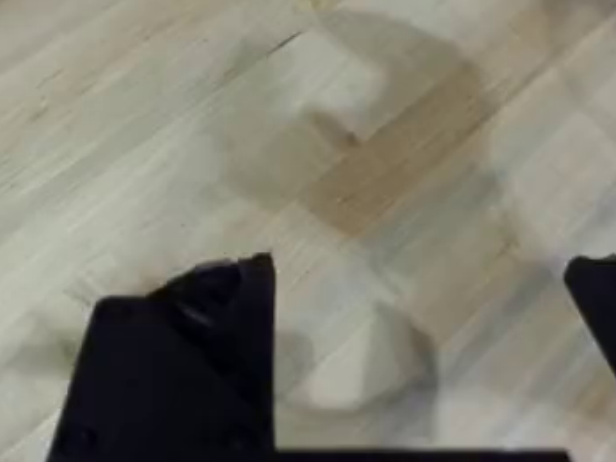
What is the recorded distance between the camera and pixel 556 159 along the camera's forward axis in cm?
48.3

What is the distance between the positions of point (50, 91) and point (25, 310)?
0.14 metres

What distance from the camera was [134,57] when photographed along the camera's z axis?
43.1 cm

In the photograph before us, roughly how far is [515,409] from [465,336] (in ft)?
0.18

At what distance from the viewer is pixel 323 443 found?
398 mm

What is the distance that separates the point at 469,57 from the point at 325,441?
0.29 m

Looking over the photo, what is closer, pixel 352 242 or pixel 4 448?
pixel 4 448

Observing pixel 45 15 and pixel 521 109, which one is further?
pixel 521 109

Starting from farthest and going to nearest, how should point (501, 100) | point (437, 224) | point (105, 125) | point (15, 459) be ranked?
point (501, 100) → point (437, 224) → point (105, 125) → point (15, 459)

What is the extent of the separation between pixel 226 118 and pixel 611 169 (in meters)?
0.29

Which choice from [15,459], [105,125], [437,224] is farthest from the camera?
[437,224]

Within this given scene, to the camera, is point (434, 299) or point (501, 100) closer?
point (434, 299)

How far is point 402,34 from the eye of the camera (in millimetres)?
482

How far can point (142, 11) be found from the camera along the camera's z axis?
0.44m

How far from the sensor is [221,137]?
16.96 inches

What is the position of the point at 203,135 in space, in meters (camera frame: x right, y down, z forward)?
(-0.070, -0.064, 0.428)

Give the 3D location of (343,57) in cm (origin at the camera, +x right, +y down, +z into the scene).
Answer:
(2.5, -12.5, 46.6)

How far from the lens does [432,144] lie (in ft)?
1.52

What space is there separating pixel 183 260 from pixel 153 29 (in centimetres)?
16.3

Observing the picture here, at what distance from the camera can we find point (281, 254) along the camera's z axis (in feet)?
1.38

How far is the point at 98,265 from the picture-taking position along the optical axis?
0.39 metres

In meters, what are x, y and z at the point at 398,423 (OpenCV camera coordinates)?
(0.056, 0.121, 0.411)

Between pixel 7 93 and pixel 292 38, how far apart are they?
0.643 ft
